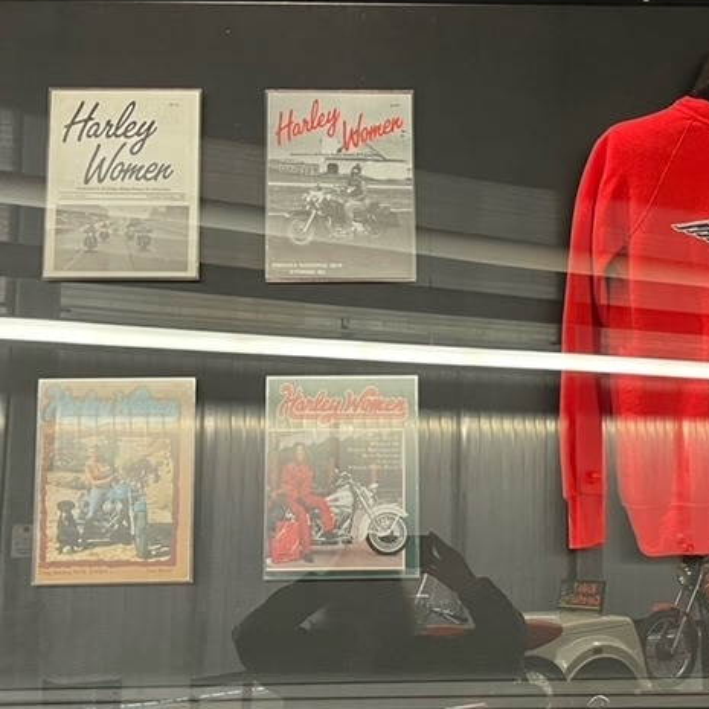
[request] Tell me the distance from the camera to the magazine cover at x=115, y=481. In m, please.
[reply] ~2.40m
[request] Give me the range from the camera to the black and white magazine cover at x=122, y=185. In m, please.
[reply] ~2.47m
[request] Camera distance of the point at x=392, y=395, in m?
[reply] ~2.45m
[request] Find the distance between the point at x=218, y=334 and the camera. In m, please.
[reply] ~2.45m
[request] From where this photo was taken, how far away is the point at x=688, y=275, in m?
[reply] ~2.54m
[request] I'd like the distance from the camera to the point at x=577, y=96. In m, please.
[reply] ~2.58m
